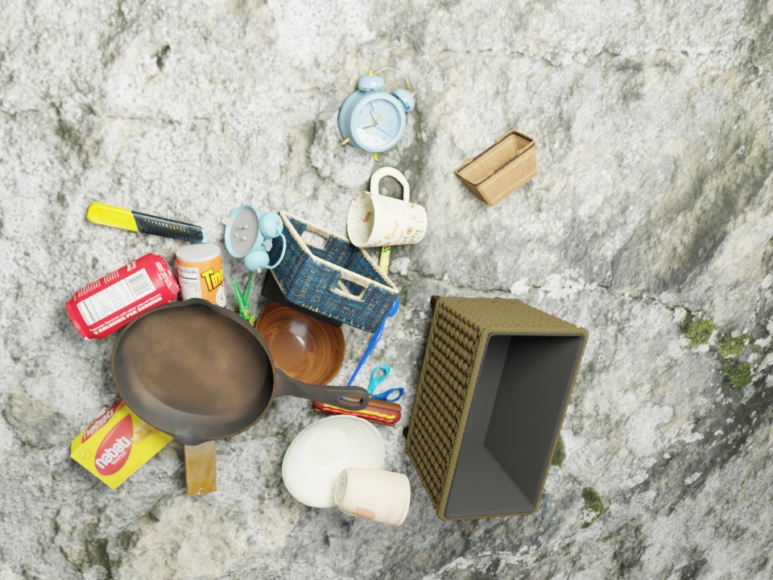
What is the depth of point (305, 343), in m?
1.082
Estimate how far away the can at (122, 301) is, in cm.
101.9
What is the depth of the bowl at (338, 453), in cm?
122.8
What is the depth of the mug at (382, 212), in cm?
109.5
